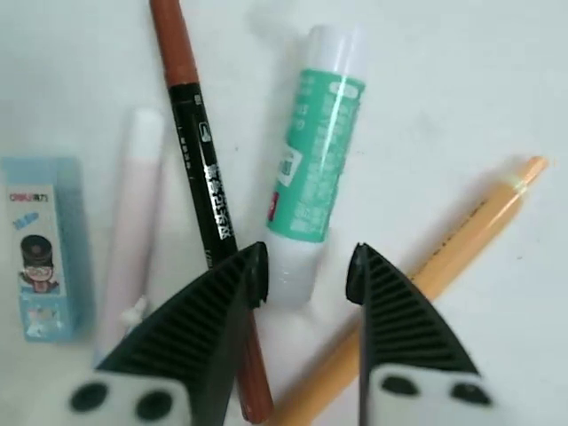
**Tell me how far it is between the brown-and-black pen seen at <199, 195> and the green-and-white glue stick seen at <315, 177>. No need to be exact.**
4 cm

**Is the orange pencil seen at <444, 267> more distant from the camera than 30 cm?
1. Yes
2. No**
2

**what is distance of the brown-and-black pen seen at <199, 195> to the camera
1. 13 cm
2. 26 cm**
1

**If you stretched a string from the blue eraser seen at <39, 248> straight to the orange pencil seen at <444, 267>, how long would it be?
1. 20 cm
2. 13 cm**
2

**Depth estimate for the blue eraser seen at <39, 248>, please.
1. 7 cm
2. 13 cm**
2

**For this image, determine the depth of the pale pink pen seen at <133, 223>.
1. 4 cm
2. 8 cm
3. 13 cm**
3

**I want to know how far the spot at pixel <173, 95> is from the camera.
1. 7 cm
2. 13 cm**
2

